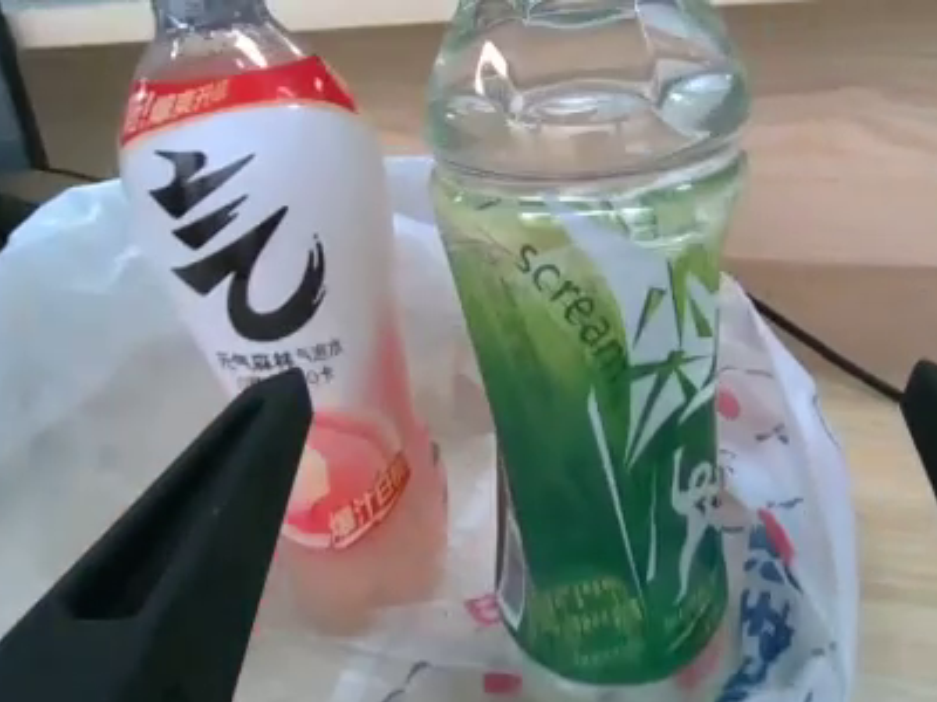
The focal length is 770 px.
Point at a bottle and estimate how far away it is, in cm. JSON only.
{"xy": [256, 183], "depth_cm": 18.3}
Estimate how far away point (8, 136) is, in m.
0.432
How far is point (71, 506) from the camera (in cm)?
25.2
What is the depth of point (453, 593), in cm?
27.9
